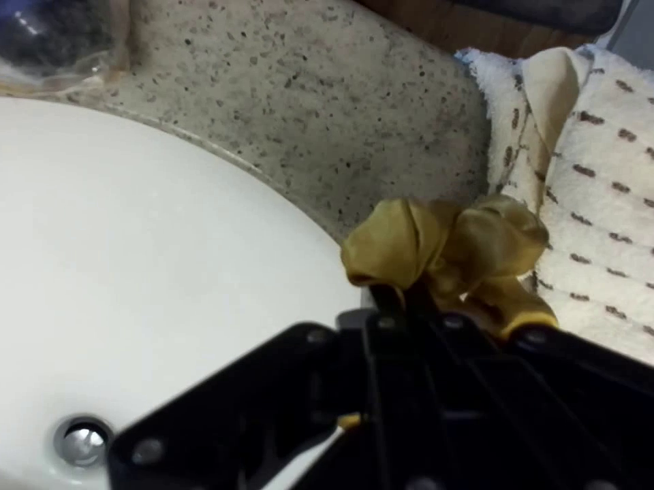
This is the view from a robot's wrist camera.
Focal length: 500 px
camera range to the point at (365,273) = 15.6 cm
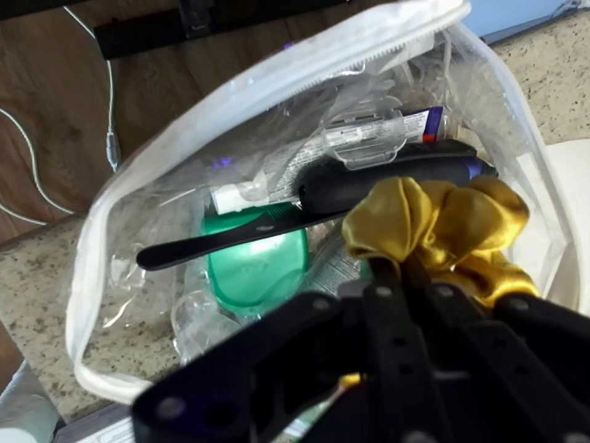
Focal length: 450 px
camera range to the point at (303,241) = 34.5 cm
